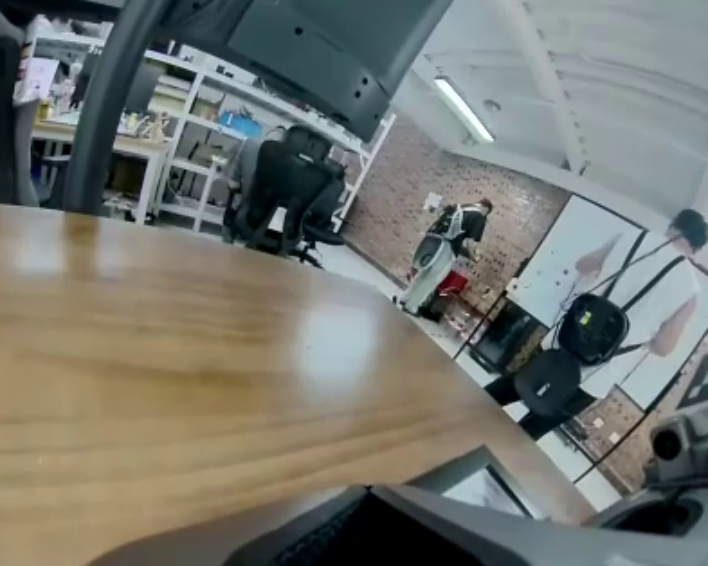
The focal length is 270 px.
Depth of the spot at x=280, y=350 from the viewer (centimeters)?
20 cm

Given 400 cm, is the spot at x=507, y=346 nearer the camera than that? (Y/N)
Y

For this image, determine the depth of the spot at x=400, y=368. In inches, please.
10 in

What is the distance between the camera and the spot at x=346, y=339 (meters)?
0.27 m

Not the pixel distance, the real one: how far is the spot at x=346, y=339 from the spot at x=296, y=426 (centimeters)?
14 cm

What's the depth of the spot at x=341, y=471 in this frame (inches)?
5 in

